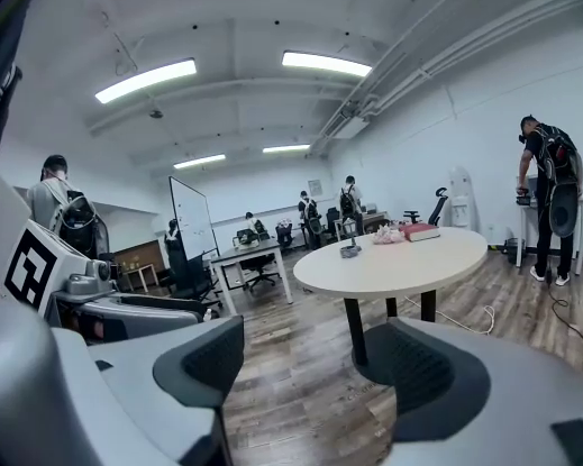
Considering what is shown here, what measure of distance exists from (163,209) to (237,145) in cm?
317.1

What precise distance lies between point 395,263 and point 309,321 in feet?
4.277

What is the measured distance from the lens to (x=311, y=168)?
5914mm

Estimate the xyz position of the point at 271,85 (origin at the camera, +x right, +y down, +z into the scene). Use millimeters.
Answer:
(-456, -2902, 2781)

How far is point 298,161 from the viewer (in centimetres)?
578.9

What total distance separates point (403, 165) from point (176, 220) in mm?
4043

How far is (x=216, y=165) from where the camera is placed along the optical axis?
503.7 cm

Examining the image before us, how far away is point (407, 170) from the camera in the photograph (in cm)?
297.5

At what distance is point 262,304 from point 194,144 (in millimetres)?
4366

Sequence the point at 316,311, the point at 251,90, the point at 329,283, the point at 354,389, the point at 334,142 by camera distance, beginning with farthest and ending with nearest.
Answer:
1. the point at 334,142
2. the point at 251,90
3. the point at 316,311
4. the point at 354,389
5. the point at 329,283

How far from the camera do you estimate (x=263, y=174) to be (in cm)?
549.4

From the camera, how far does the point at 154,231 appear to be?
4845mm

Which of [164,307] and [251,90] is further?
[251,90]

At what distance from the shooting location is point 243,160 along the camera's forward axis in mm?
5159

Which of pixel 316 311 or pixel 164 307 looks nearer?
pixel 164 307

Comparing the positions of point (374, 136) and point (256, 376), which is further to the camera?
point (374, 136)

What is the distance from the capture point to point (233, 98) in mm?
2677

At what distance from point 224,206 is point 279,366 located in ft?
16.124

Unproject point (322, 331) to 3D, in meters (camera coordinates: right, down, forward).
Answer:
(0.274, 0.901, 1.397)

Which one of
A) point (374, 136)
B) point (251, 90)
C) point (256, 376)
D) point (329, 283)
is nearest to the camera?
point (329, 283)

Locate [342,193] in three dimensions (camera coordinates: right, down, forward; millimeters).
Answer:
(1070, -846, 3482)

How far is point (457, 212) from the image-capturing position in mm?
1910

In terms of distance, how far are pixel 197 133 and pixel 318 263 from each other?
449.3 centimetres
